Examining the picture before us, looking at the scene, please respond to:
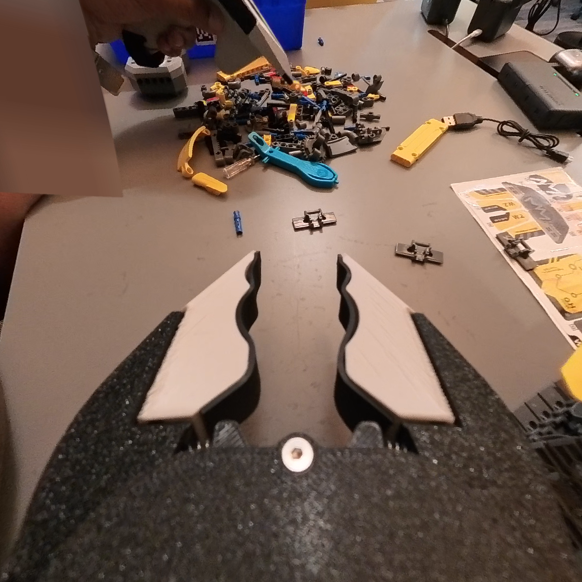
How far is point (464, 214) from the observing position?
239 millimetres

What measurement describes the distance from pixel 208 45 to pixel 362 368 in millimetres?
503

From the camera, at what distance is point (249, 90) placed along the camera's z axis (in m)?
0.35

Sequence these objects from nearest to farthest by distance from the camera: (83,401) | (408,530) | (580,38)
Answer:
1. (408,530)
2. (83,401)
3. (580,38)

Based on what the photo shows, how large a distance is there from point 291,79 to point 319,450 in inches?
13.65

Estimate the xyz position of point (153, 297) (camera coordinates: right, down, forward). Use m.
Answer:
(-0.100, 0.005, 0.205)

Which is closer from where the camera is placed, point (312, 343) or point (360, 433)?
point (360, 433)

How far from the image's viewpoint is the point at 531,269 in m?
0.21

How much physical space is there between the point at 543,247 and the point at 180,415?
0.29 meters

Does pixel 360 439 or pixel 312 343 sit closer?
pixel 360 439

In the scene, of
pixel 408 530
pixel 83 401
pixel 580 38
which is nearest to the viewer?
pixel 408 530

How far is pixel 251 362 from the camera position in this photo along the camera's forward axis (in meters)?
0.08

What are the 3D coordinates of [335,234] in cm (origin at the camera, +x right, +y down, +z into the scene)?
(3.9, -4.9, 23.1)

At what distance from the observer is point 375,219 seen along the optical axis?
238mm

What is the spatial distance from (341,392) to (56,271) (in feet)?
0.80

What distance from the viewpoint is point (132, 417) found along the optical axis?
6.5 cm

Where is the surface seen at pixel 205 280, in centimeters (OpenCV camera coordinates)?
(-6.5, -0.8, 21.2)

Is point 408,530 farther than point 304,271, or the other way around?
point 304,271

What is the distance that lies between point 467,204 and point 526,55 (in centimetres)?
38.5

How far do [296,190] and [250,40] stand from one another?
5.64 inches

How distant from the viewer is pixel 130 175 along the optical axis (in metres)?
0.27

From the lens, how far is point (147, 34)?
25.7 cm

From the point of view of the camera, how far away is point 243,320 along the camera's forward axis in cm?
9.7
